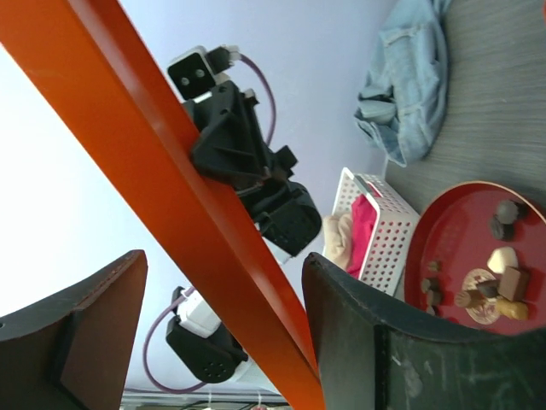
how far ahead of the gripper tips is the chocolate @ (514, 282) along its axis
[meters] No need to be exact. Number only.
0.12
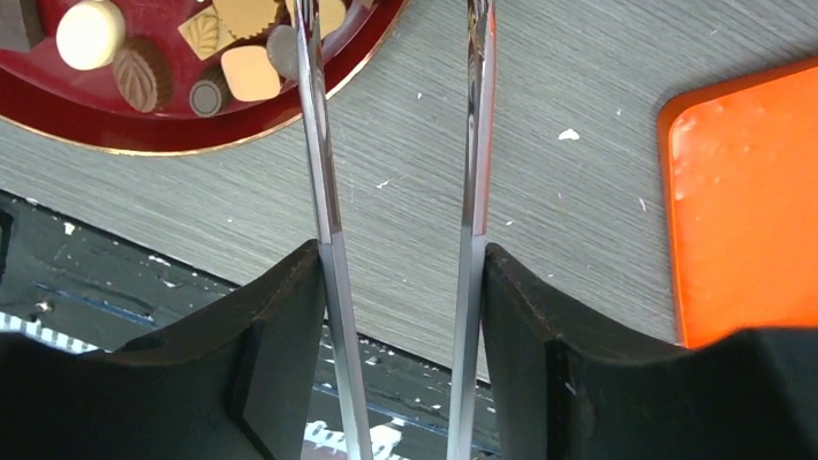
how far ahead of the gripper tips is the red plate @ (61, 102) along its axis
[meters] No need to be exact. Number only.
0.12
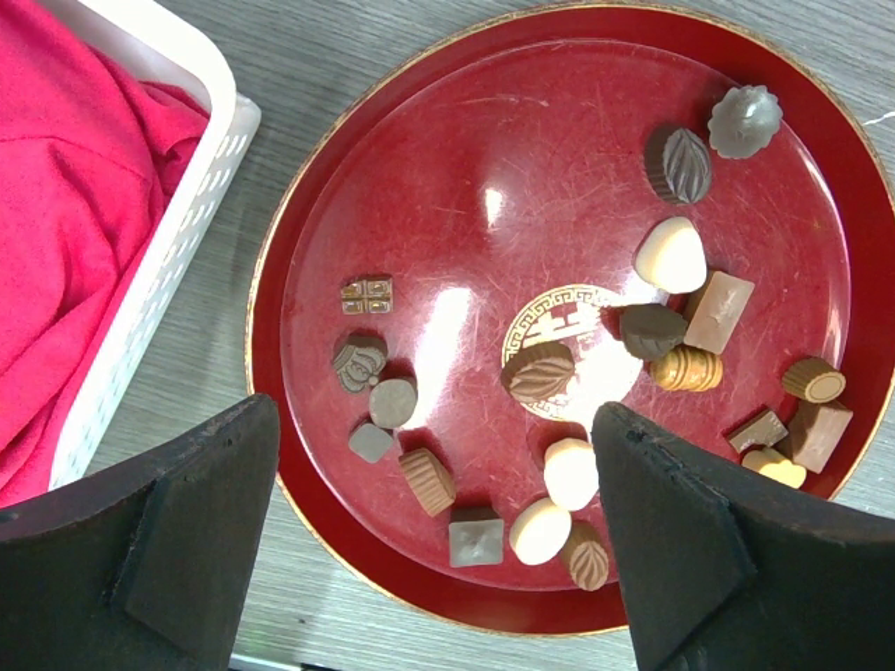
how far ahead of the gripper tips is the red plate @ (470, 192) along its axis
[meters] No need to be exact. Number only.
0.14
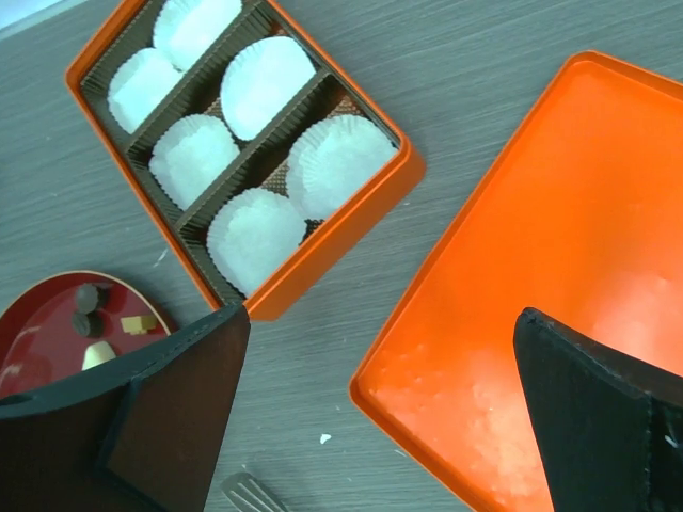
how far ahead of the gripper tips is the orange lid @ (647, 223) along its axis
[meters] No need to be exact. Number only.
0.14
